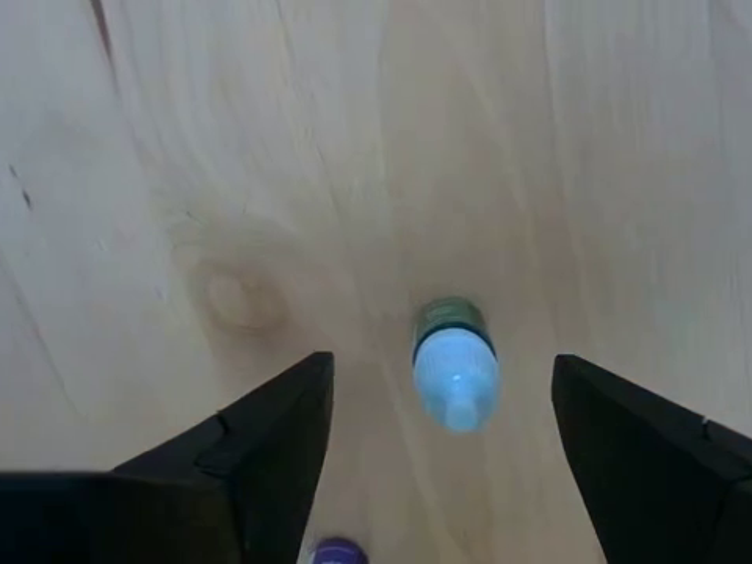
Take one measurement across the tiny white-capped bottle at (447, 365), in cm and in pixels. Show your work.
Real size ≈ 1.7 cm
Endpoints: (414, 365), (497, 365)
Size in pixels = 497 − 414 = 83 px
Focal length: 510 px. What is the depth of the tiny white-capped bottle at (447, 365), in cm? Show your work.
Depth = focal length × real size ÷ size in pixels = 510 × 1.7 ÷ 83 = 10.4 cm
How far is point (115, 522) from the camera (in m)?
0.038
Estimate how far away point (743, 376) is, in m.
0.134
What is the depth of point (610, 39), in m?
0.115
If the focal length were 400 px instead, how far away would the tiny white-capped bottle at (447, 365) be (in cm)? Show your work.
Depth = focal length × real size ÷ size in pixels = 400 × 1.7 ÷ 83 = 8.2 cm
